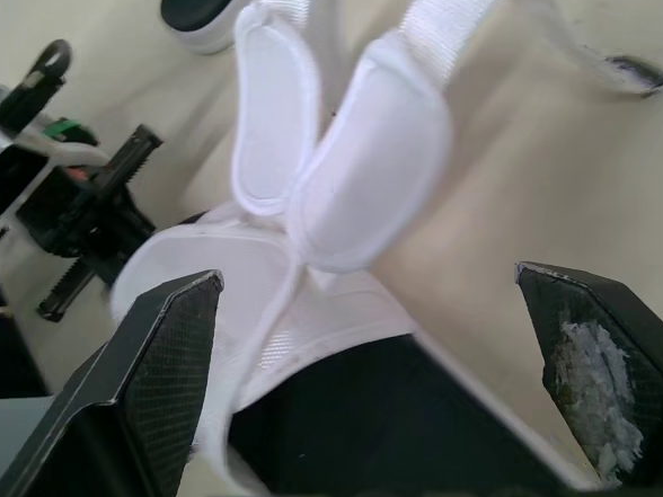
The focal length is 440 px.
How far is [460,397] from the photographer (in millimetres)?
148

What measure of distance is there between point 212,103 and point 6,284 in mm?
223

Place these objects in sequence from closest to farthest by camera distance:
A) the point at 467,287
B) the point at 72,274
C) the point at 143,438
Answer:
1. the point at 143,438
2. the point at 467,287
3. the point at 72,274

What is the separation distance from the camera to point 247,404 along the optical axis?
14.8 cm

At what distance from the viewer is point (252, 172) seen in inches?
7.10

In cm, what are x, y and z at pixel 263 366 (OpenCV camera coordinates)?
(-2.3, 4.0, 15.1)

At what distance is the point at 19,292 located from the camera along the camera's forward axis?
334mm

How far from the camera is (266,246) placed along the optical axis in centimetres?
17.6

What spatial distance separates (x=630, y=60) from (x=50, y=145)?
268mm

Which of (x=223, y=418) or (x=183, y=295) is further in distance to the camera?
(x=223, y=418)

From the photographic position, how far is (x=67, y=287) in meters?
0.252

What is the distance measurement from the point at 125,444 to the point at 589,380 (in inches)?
2.88

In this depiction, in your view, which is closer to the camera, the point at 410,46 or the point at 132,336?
the point at 132,336

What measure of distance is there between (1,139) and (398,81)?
0.547ft

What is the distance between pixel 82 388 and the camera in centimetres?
6.0

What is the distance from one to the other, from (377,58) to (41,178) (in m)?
0.190

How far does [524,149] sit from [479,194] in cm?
2.7

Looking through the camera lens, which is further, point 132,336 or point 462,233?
point 462,233

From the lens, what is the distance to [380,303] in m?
0.171

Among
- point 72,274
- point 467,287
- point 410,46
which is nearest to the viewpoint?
point 410,46

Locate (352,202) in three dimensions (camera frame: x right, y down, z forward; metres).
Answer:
(0.006, -0.015, 0.143)

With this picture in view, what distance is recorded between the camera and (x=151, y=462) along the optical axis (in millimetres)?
65

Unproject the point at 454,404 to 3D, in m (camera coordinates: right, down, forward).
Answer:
(0.041, 0.052, 0.148)
